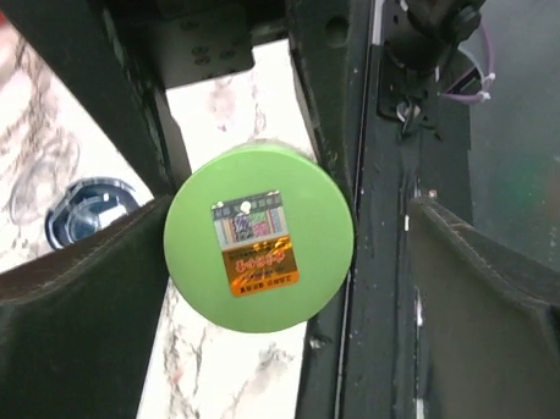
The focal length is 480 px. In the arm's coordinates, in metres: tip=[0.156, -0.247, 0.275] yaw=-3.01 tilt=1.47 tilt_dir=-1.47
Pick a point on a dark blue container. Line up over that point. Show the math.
Dark blue container: pixel (91, 211)
Spot straight below the gripper: (292, 209)
Offset right in the picture ≈ -0.112 m
Offset up in the picture ≈ 0.103 m
Picture right, in the arm's axes = (cos(yaw), sin(yaw)) = (cos(-3.01), sin(-3.01)) = (-0.991, -0.131)
Picture up, in the arm's axes = (-sin(yaw), cos(yaw)) = (0.131, -0.991)
Move = offset right * picture right + offset up * picture up = -0.112 * (-0.991, -0.131) + 0.103 * (0.131, -0.991) = (0.124, -0.087) m
New position = tip + move = (0.156, -0.247) + (0.124, -0.087) = (0.280, -0.334) m
Distance to move = sqrt(0.124^2 + (-0.087)^2) = 0.151 m
Lined up already (within 0.02 m)? 0.151 >= 0.02, so no
